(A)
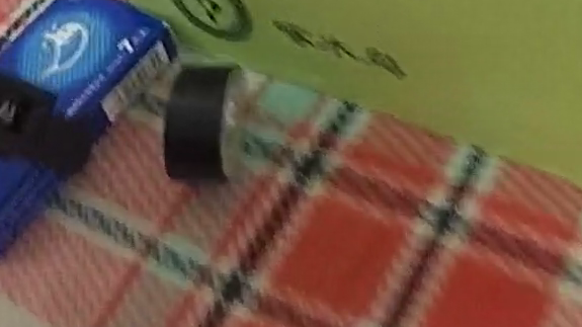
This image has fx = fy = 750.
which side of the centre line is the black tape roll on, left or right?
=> left
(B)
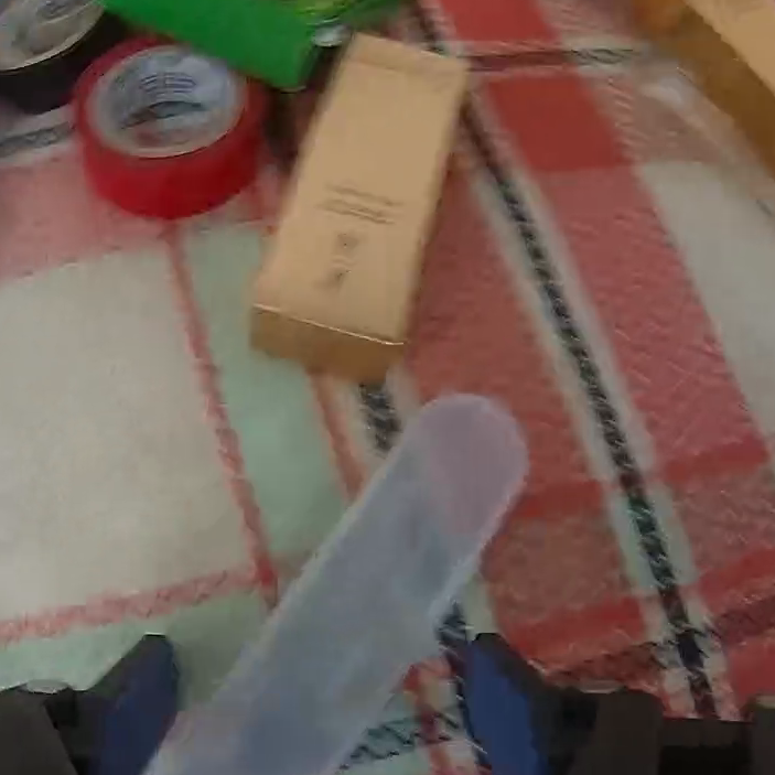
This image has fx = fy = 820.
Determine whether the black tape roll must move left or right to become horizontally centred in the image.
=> right
